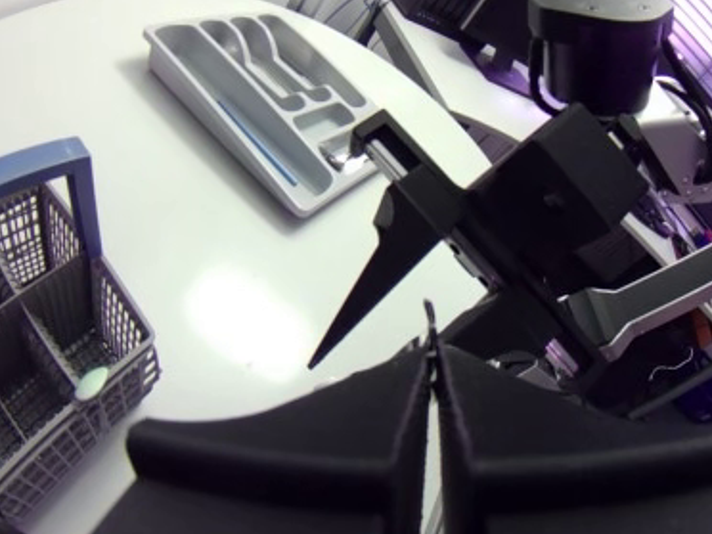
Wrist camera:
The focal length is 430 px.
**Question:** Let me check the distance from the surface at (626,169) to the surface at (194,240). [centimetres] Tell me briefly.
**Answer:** Estimated: 39.7cm.

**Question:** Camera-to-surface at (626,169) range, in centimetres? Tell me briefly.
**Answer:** Close to 12.6cm.

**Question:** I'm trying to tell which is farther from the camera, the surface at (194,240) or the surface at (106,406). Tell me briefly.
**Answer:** The surface at (194,240) is more distant.

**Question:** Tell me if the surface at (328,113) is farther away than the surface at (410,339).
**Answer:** Yes.

